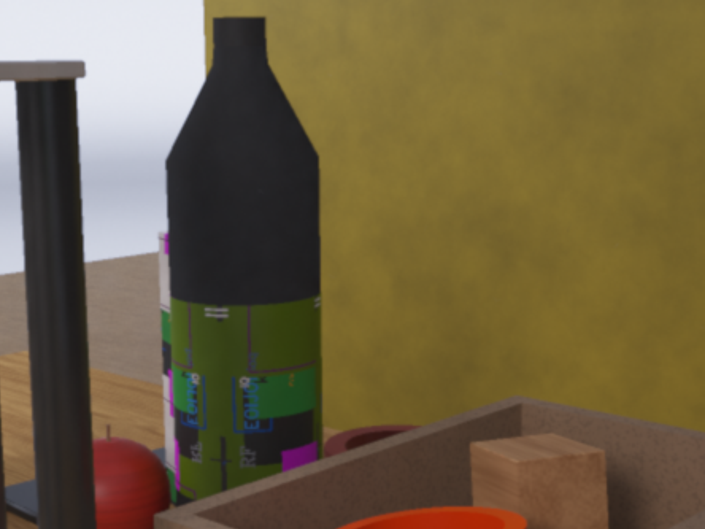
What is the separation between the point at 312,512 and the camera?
0.675 metres

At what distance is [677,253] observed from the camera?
3.634 ft

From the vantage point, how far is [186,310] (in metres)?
0.721

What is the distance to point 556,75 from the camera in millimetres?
1165

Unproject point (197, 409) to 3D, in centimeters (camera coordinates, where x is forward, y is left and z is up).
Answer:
(72.5, 8.7, -8.1)

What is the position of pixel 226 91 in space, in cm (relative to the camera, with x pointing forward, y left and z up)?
(71.1, 6.9, 9.5)

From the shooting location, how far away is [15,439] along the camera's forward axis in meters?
0.996

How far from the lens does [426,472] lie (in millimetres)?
746

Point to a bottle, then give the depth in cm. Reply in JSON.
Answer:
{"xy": [243, 275], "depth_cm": 70.5}

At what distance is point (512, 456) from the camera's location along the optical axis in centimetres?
67.7

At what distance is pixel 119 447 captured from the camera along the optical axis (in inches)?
29.59

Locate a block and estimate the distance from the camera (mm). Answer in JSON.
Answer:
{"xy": [543, 483], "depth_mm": 670}
